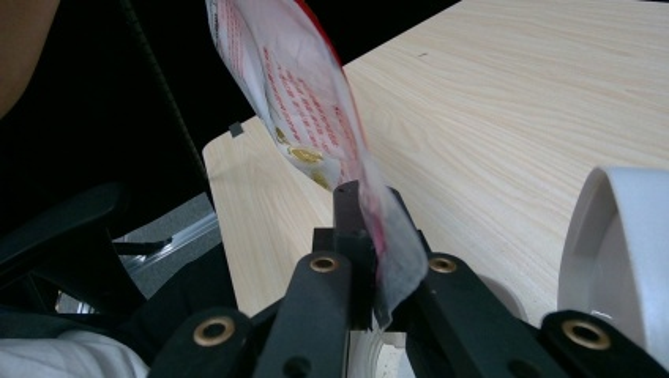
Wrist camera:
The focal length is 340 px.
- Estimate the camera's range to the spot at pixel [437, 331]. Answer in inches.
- Around 2.4 in.
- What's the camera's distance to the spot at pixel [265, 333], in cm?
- The camera is 6.5 cm from the spot at pixel [265, 333].
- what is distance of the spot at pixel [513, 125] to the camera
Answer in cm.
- Depth: 35.4 cm.
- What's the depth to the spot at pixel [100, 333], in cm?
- About 38.7 cm.
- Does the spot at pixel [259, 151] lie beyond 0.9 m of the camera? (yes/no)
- no
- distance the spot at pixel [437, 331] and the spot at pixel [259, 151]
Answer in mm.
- Estimated: 460 mm.
